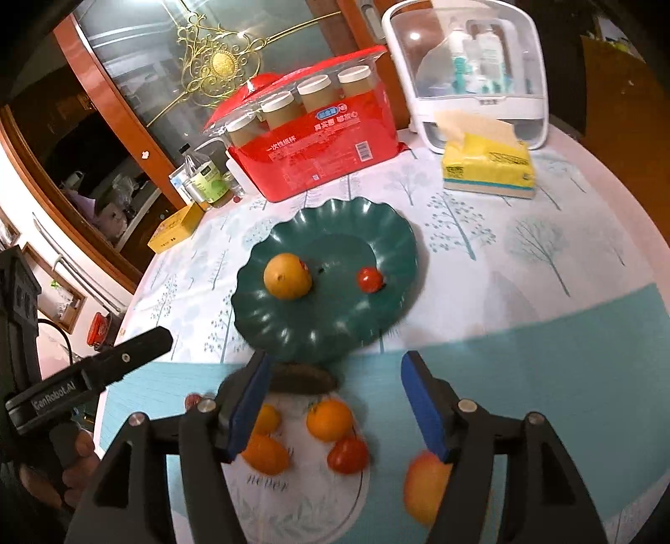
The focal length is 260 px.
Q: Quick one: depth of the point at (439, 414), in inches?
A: ~2.8 in
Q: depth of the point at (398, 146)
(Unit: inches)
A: ~16.8 in
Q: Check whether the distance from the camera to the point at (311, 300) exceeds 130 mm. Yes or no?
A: Yes
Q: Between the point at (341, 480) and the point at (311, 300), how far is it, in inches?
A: ~7.7 in
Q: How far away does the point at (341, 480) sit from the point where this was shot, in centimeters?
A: ~17.7 cm
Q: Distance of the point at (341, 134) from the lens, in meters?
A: ~0.368 m
